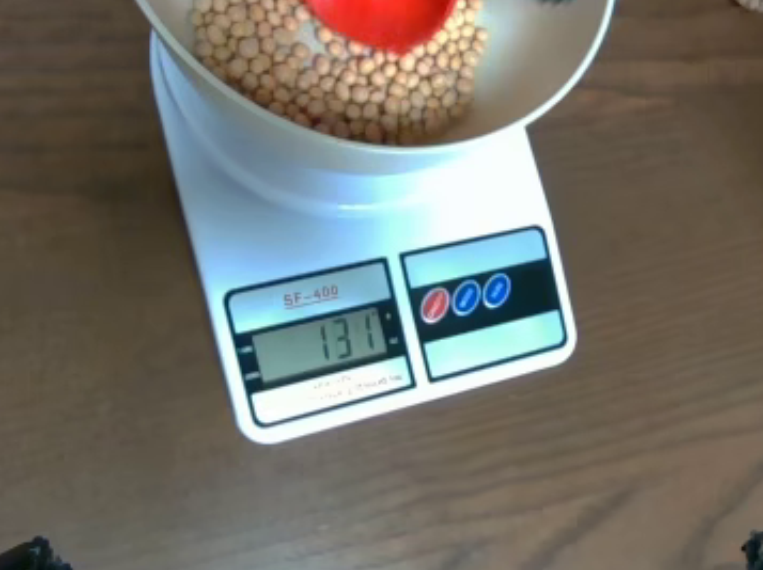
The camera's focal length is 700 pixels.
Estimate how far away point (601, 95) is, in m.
0.350
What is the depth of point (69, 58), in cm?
28.4
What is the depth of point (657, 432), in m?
0.332
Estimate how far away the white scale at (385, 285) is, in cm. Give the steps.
Actual span ~ 14.9 cm
Opposite edges: (194, 245), (534, 160)
Span in the image = sqrt((534 - 194)**2 + (245 - 160)**2) = 350 px
Depth = focal length * actual span / span in the image = 700 * 14.9 / 350 = 29.8 cm
